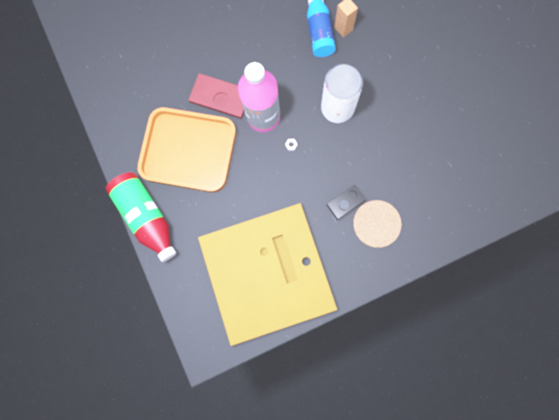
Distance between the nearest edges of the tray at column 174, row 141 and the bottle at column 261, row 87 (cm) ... 3 centimeters
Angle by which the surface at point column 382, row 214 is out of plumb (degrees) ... 90°
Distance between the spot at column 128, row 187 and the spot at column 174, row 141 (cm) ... 14 centimeters
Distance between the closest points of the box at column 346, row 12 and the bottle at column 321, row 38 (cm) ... 1 centimeter
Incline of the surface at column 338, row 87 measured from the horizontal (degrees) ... 0°
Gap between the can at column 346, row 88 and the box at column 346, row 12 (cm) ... 12 centimeters
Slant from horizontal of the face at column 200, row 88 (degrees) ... 0°
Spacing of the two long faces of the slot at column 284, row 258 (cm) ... 2 centimeters
